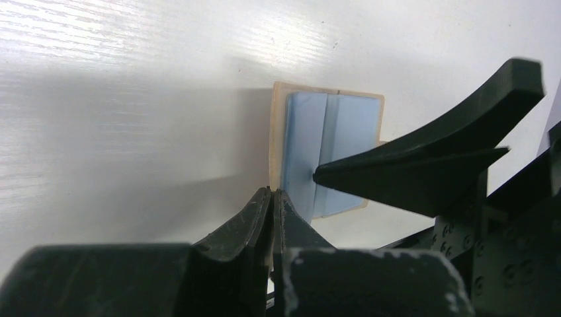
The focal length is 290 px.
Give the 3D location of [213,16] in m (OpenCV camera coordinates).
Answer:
(-0.038, -0.077, 0.151)

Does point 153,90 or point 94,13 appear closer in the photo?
point 94,13

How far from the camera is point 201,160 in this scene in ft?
0.547

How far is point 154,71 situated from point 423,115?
10.33 inches

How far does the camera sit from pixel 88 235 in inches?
5.55

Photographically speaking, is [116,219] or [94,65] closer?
[94,65]

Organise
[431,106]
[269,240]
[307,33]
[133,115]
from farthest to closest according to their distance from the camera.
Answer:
[431,106]
[307,33]
[133,115]
[269,240]

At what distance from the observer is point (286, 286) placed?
0.031 meters

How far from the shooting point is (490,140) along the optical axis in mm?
123

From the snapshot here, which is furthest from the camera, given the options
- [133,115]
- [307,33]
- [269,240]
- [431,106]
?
[431,106]

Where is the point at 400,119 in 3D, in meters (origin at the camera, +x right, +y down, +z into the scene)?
(0.112, -0.041, 0.277)

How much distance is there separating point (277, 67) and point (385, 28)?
0.366 feet

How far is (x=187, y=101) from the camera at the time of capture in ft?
0.505

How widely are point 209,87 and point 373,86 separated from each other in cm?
14.5

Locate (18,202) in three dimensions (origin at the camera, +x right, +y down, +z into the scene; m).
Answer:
(-0.114, 0.017, 0.122)

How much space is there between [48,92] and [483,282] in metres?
0.189

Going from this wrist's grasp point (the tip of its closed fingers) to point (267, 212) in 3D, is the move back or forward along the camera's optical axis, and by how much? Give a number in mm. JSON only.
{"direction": "back", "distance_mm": 37}

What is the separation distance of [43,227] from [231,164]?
0.096 m

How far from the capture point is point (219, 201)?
181 millimetres

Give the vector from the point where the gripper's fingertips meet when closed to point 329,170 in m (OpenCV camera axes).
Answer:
(0.032, -0.012, 0.021)

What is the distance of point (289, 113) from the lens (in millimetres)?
143

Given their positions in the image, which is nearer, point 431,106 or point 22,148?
point 22,148

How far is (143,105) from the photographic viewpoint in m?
0.141

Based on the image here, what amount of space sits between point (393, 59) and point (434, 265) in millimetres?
251

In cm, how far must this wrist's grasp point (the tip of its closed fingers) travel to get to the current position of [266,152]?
5.0

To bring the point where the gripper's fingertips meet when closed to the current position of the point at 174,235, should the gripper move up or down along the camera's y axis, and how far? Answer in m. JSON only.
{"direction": "down", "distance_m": 0.027}

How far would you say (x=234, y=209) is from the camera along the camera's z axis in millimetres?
189
